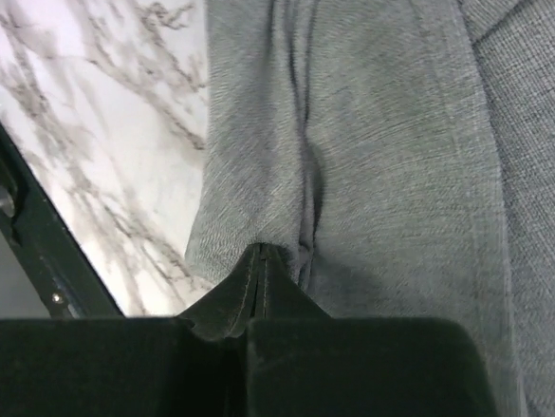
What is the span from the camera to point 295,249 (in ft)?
0.456

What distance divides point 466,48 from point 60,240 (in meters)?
0.330

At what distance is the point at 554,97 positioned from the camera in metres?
0.095

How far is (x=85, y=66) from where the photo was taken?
21.7cm

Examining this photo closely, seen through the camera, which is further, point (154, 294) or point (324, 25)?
point (154, 294)

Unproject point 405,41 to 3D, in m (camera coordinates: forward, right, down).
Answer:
(0.109, 0.038, -0.049)

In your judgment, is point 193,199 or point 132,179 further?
point 132,179

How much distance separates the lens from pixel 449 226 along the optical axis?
11.6 centimetres

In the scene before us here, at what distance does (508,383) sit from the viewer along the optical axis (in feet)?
0.384

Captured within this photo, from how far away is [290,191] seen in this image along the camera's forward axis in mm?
134

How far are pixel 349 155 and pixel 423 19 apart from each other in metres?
0.047

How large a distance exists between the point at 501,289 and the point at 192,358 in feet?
0.333

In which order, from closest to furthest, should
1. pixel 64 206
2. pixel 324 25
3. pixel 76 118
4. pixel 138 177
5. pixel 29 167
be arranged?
pixel 324 25
pixel 138 177
pixel 76 118
pixel 64 206
pixel 29 167

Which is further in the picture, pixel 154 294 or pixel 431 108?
pixel 154 294

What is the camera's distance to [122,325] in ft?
0.112

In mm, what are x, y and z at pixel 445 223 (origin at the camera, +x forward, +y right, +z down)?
(116, 53, 5)

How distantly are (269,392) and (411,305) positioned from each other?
0.112m

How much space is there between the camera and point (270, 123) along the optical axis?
0.133 metres

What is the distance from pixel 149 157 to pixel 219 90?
0.092m

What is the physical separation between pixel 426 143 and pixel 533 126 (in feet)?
0.091

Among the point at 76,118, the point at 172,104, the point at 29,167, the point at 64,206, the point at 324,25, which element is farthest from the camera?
the point at 29,167

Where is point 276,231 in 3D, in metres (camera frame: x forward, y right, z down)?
(0.138, 0.000, 0.008)

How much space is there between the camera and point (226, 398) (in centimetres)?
6.1
